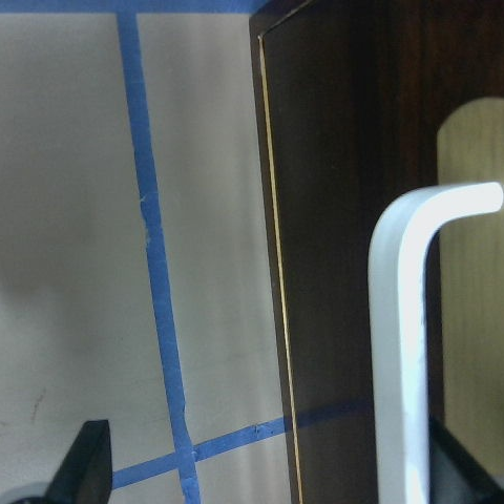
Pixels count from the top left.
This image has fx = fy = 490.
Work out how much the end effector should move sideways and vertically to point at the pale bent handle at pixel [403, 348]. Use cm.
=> Shift 3.5 centimeters right and 3.7 centimeters up.
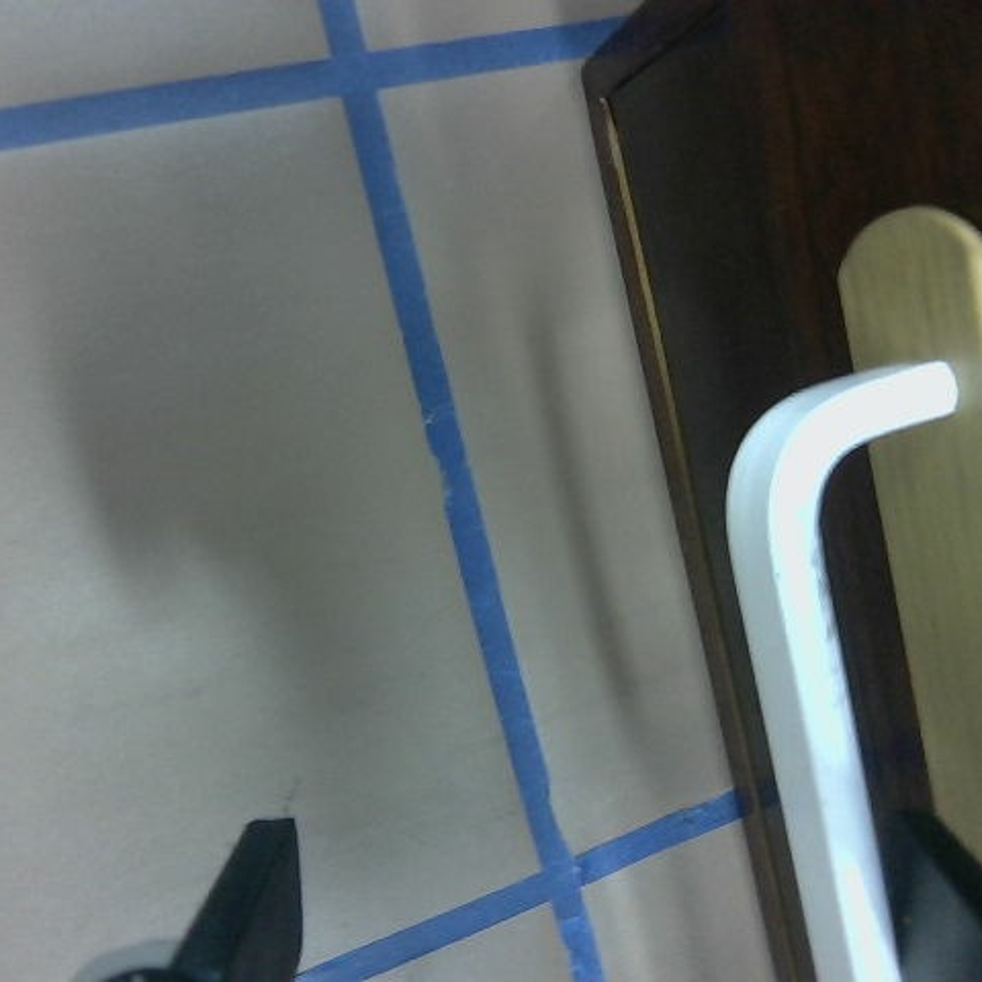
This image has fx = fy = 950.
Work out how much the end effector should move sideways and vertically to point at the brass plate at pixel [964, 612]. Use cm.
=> Shift 6.6 centimeters right and 3.7 centimeters up.
